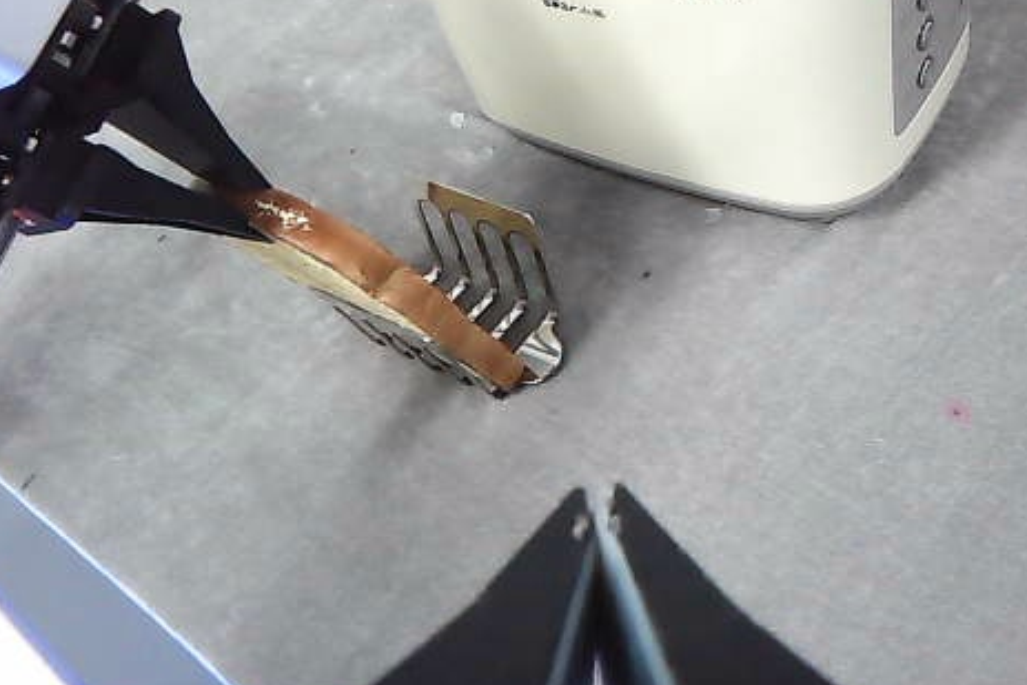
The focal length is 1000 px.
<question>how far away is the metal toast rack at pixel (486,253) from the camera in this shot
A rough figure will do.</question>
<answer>Roughly 20 inches from the viewpoint.</answer>
